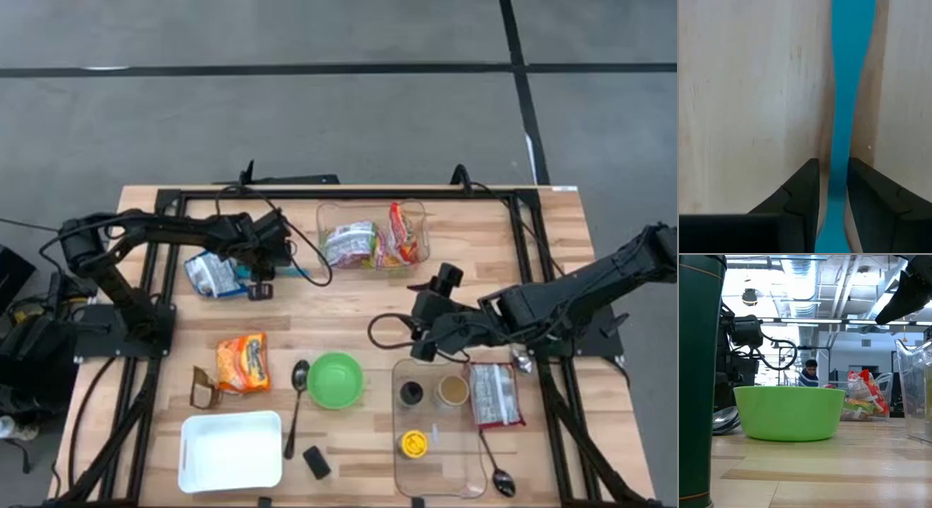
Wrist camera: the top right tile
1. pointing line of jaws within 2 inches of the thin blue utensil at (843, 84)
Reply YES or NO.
YES
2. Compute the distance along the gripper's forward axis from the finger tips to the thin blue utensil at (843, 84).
That'd be 0.6 centimeters.
